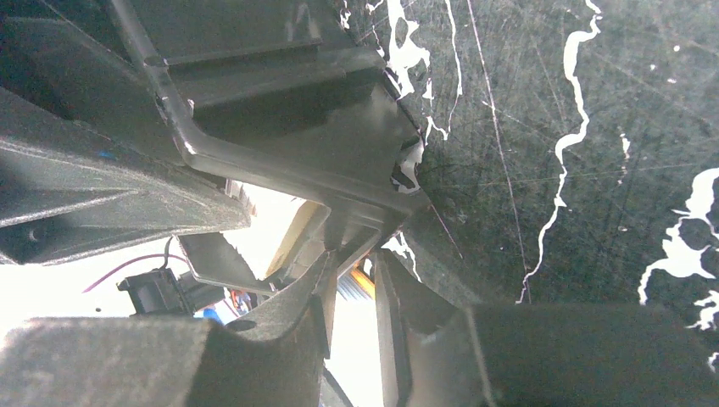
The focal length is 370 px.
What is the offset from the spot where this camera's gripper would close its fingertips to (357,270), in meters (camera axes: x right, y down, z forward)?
(0.000, 0.016, 0.057)

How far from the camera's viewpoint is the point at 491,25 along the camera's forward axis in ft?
0.328

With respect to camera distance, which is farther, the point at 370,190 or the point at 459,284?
the point at 459,284

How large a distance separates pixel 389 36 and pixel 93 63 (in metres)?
0.098

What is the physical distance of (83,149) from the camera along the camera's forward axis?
0.336ft

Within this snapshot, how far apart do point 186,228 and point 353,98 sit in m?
0.078

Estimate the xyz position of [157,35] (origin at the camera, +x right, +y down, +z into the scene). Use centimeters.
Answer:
(-5.5, -4.7, 9.9)

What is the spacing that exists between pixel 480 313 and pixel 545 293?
9.3 centimetres

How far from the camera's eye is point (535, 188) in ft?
0.349

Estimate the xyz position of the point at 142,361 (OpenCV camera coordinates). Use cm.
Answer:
(-1.8, 1.3, 3.1)

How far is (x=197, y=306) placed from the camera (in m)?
0.513

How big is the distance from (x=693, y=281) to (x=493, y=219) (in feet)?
0.171

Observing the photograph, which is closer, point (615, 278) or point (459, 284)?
point (615, 278)

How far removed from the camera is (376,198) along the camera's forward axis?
11.0cm

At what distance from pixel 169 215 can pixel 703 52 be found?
0.493 ft

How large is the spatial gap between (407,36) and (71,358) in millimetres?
124

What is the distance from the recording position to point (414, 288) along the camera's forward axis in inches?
3.79

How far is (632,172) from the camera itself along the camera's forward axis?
85 mm

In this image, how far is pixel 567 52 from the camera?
3.43 inches

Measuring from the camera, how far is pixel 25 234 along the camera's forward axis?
0.123 metres

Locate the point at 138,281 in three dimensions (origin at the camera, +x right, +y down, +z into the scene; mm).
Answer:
(-282, 95, 464)

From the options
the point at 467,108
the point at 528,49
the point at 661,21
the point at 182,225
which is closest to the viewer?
the point at 661,21

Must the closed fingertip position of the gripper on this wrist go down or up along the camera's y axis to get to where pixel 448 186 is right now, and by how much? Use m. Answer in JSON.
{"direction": "up", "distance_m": 0.027}

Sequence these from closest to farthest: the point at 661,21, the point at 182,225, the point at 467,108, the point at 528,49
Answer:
the point at 661,21
the point at 528,49
the point at 467,108
the point at 182,225

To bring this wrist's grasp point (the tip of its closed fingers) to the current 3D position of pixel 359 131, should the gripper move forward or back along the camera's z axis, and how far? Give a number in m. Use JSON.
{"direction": "back", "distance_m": 0.026}

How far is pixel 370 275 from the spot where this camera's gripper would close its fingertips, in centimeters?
5.5

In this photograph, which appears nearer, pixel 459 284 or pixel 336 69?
pixel 336 69
